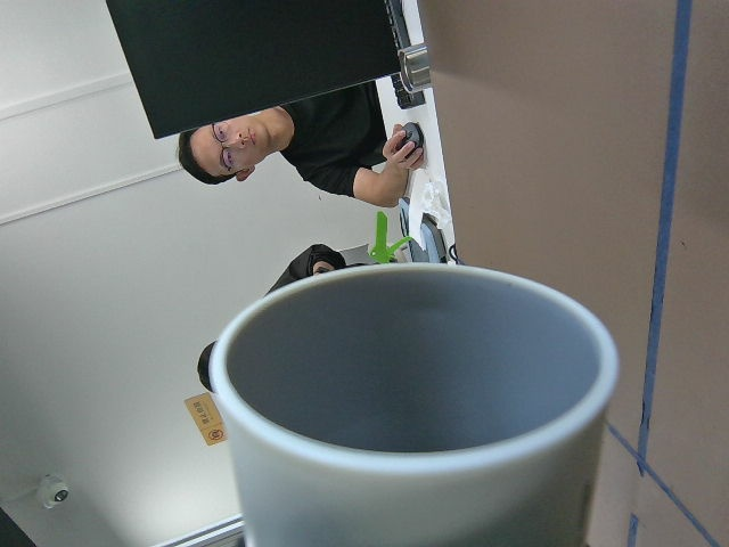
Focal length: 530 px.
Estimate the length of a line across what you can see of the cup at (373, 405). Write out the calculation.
True size ≈ 8.2 cm
Edge pixels: (218, 405), (607, 405)
Apparent size = 607 − 218 = 389 px
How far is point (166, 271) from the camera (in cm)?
272.1
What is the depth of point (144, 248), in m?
2.643
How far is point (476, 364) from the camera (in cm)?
14.7
